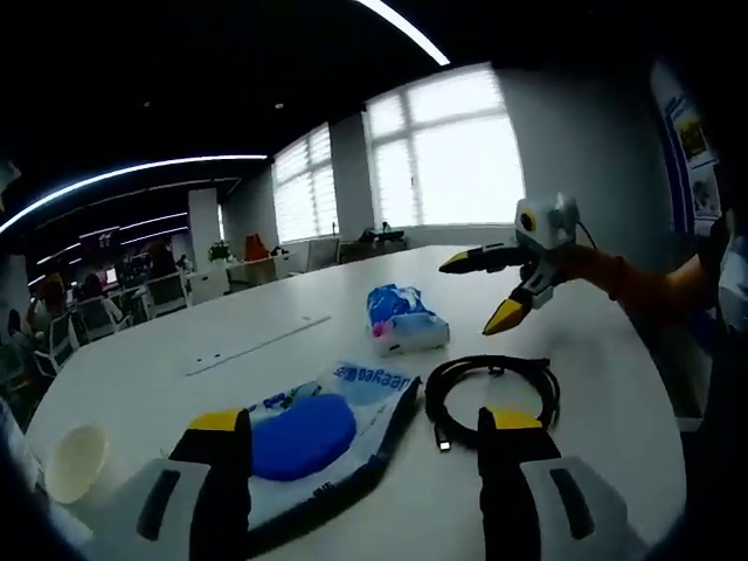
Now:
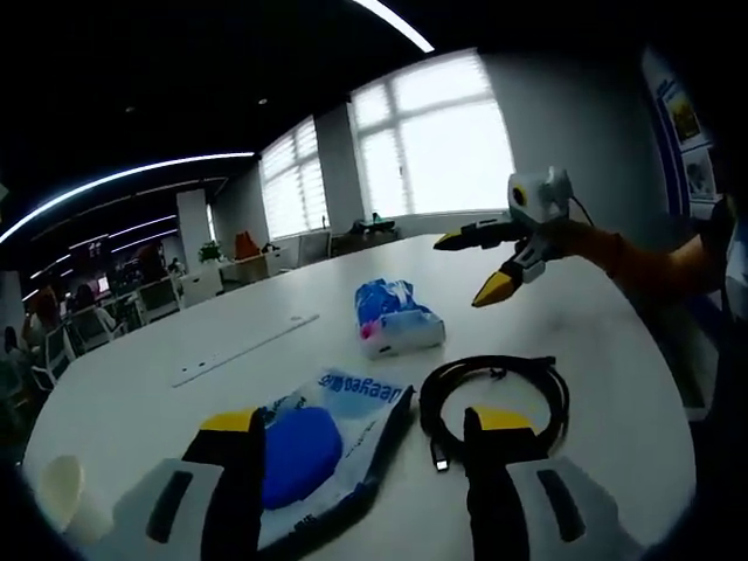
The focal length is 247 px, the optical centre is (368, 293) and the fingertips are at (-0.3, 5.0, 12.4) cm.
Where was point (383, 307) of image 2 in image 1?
[394, 310]
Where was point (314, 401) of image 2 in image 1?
[330, 389]
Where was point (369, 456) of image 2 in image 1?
[381, 435]
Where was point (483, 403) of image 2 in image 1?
[489, 400]
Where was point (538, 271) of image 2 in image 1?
[546, 297]
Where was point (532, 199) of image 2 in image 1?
[540, 225]
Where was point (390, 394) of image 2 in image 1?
[400, 383]
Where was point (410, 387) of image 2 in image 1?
[418, 378]
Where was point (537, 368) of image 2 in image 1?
[533, 368]
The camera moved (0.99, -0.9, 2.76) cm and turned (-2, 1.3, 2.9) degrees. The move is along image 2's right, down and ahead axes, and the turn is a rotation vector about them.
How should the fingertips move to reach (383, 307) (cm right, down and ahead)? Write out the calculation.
Same point in image 1: (394, 310)
Lens distortion: small
With the camera's turn undone = (394, 310) rotated by (2, -1.3, -2.9) degrees = (389, 300)
Disparity in y = 300 − 307 = -7 px, too small to triangulate
Estimated depth ≈ 30.9 cm
Right of the camera = (x − centre x) × depth ÷ focal length = (383 − 368) × 30.9 ÷ 247 = 1.9 cm
Down from the camera = (y − centre y) × depth ÷ focal length = (307 − 293) × 30.9 ÷ 247 = 1.8 cm
From the fingertips = (right, down, depth) − fingertips = (1.9, 1.8, 30.9) − (-0.3, 5.0, 12.4) = (2.2, -3.2, 18.5) cm
Between the fingers? no
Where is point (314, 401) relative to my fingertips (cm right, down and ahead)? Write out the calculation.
Same point in image 1: (330, 389)
Lens distortion: too large to triangulate
Estimated depth ≈ 20.0 cm
Right of the camera ≈ -4.8 cm
Down from the camera ≈ 9.5 cm
From the fingertips = (right, down, depth) − fingertips = (-4.8, 9.5, 20.0) − (-0.3, 5.0, 12.4) = (-4.5, 4.5, 7.6) cm
Between the fingers? no
